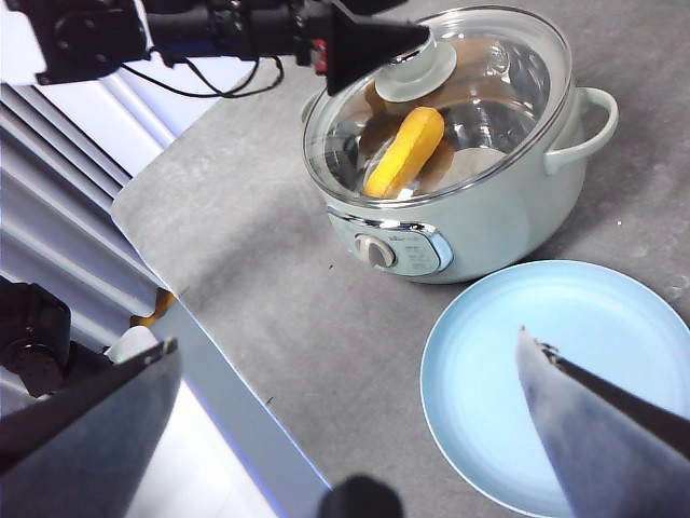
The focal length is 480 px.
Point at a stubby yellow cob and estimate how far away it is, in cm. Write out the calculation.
Pixel: (421, 134)
Edge pixels: (390, 145), (422, 165)
Size in pixels = √((422 − 390)² + (165 − 145)²) = 38 px
Actual size ≈ 3.8 cm
Depth = focal length × actual size ÷ size in pixels = 480 × 3.8 ÷ 38 = 48.0 cm
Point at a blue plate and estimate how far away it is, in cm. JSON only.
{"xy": [609, 324], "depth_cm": 38.7}
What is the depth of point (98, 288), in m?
1.60
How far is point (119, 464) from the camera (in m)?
0.10
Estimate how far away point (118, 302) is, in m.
1.65
